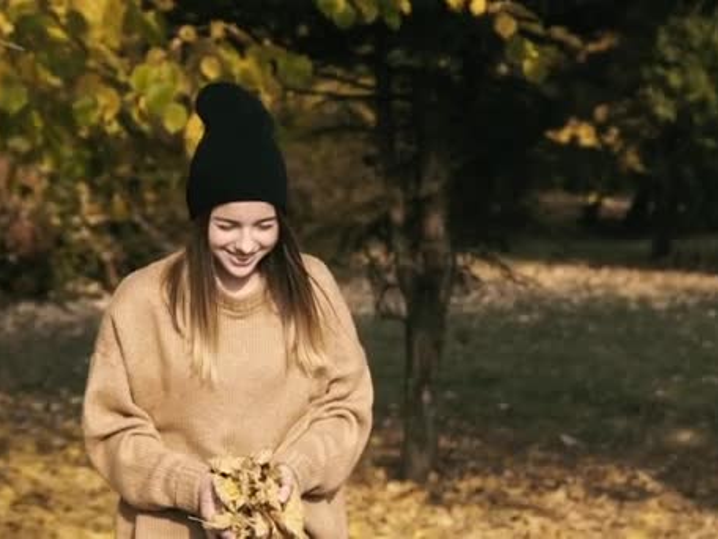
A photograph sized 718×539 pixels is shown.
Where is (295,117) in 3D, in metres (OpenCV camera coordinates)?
(-0.41, -0.99, 11.32)

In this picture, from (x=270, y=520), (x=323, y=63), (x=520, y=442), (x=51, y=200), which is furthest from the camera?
(x=51, y=200)

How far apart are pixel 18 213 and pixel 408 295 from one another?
10470mm

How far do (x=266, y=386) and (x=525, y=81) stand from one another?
18.0 feet

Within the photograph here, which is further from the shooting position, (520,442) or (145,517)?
(520,442)

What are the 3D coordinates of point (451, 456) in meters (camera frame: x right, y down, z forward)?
(0.54, 1.09, 10.12)

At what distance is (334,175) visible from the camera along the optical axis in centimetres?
2327

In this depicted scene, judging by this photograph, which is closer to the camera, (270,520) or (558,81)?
(270,520)

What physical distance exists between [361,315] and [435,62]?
9787 millimetres

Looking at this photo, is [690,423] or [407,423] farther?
[690,423]

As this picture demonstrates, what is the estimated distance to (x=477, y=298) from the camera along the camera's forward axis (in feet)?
63.5

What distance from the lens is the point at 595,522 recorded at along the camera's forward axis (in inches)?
326

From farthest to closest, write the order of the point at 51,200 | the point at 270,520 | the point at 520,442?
the point at 51,200 > the point at 520,442 > the point at 270,520

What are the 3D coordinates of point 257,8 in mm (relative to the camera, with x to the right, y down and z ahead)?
(-475, -1219, 8149)

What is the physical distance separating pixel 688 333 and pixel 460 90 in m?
7.83

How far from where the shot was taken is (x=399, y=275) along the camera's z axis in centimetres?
919

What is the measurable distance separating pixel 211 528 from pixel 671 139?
2168 centimetres

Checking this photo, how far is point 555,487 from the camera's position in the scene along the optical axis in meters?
9.25

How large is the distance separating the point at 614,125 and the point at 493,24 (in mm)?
6753

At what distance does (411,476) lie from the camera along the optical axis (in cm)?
932

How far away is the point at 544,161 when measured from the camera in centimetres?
912

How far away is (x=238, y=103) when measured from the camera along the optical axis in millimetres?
3673

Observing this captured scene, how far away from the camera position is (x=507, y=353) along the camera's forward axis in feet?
48.4
